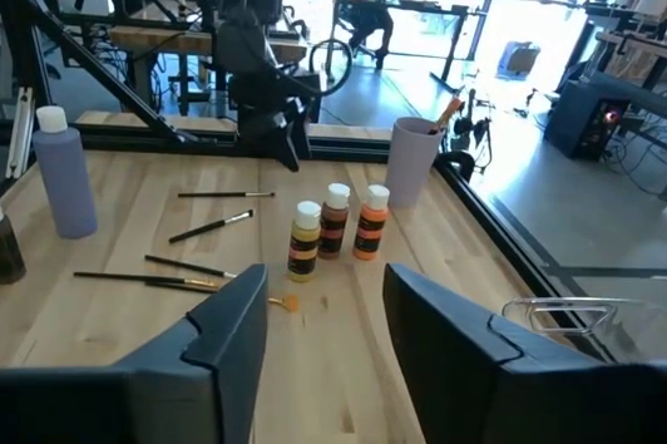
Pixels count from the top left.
How wide does the hand have to open to take the purple cup at column 414, row 144, in inches?
2.6
What's the as-the-crow-flies distance from the purple cup at column 414, row 144 to the tall purple bottle at column 57, row 138, in inches?
18.5
Work out how far the tall purple bottle at column 57, row 138 is from the camera's viewpoint. Report lengths in inches.
17.9
